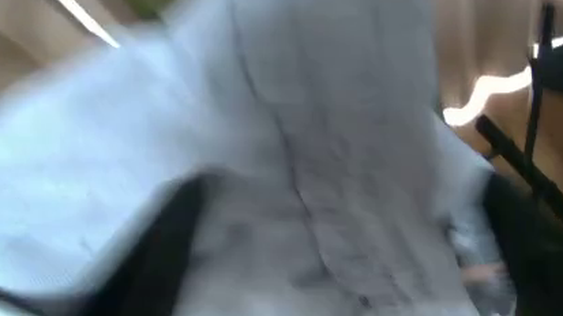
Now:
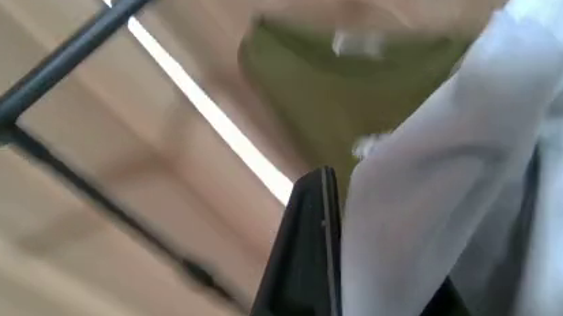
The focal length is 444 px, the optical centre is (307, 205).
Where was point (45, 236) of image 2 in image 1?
out of view
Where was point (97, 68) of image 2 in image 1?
out of view
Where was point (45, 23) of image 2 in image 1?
out of view
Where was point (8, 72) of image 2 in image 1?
out of view
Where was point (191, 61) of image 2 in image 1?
out of view
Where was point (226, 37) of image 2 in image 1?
out of view
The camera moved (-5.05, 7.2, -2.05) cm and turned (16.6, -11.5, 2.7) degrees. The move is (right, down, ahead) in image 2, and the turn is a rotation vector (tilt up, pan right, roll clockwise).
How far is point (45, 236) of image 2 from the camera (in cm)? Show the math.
Same point in image 1: out of view, so can't triangulate
Depth ≈ 73.1 cm
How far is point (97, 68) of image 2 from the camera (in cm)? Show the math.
Same point in image 1: out of view, so can't triangulate
Depth ≈ 60.6 cm
